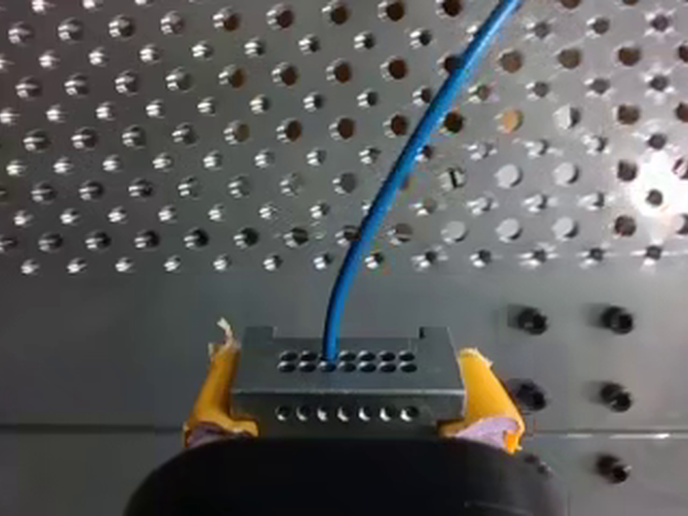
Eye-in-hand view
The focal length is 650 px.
pixel (506,203) depth estimate ... 0.239 m
camera depth of pixel (310,254) ... 0.250 m
pixel (158,160) distance to camera ... 0.250 m
pixel (80,29) camera distance ... 0.245 m
